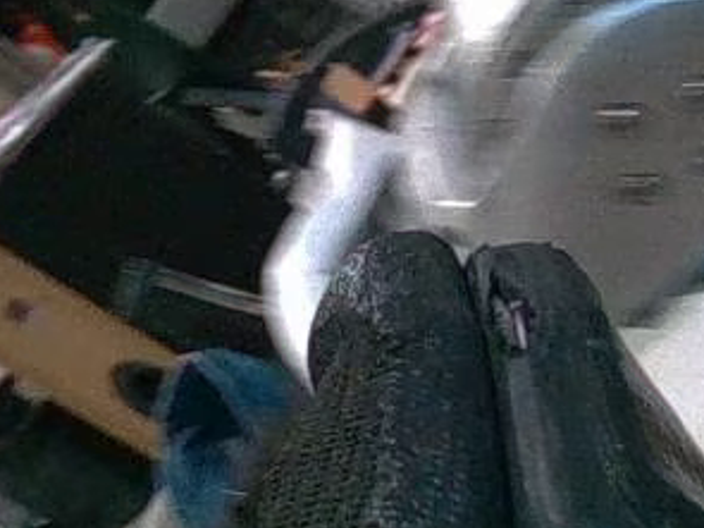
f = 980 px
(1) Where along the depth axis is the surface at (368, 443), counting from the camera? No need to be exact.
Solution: 6 centimeters
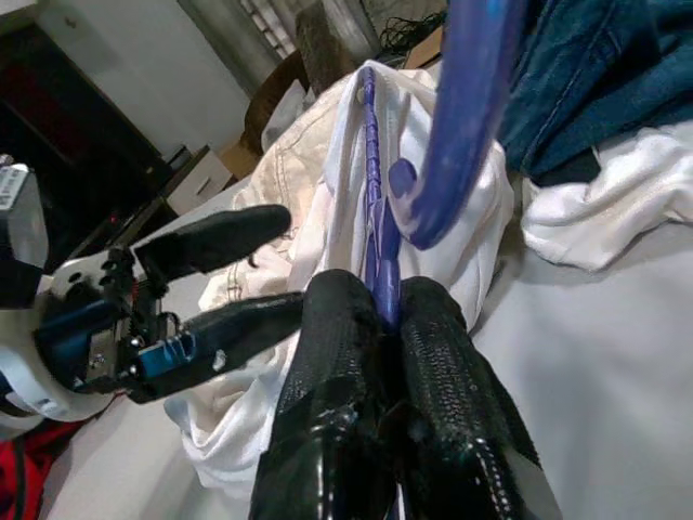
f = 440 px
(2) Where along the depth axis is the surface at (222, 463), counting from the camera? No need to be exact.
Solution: 24 centimeters
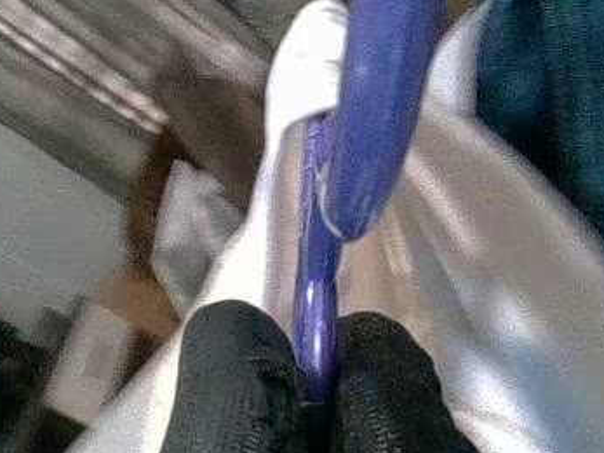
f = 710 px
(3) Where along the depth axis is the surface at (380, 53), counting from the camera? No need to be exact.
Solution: 6 centimeters
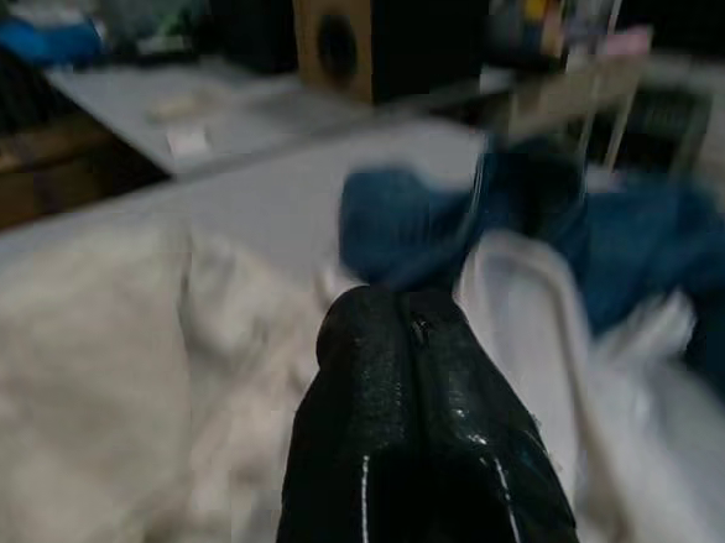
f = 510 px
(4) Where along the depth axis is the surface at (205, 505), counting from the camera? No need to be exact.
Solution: 21 centimeters
